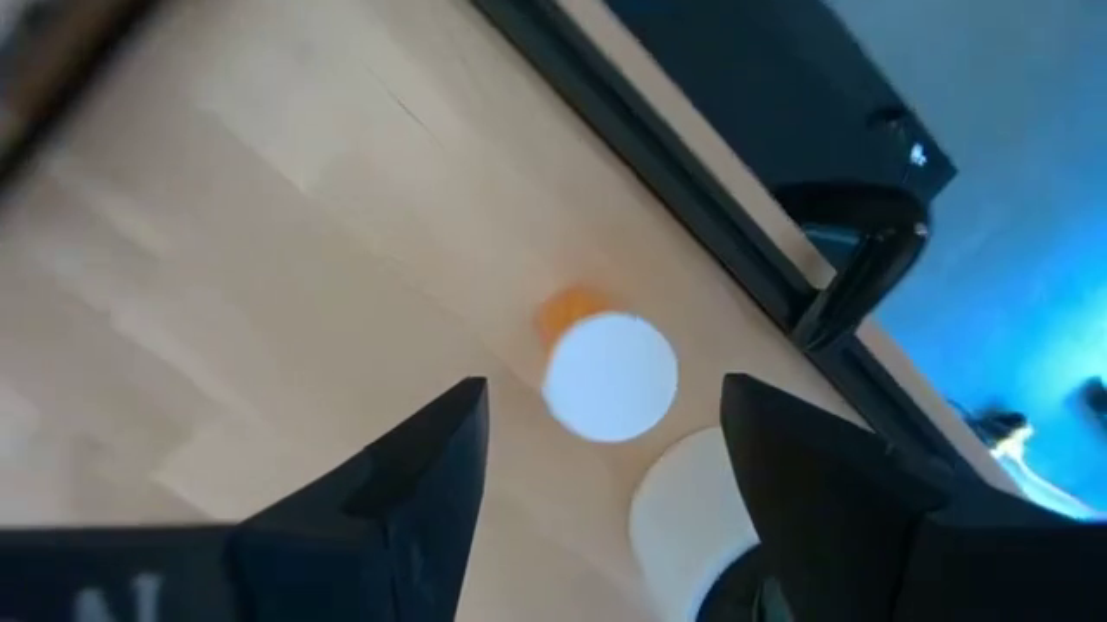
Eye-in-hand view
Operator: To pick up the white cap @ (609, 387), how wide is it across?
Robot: 47 mm
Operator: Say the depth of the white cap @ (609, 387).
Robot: 194 mm
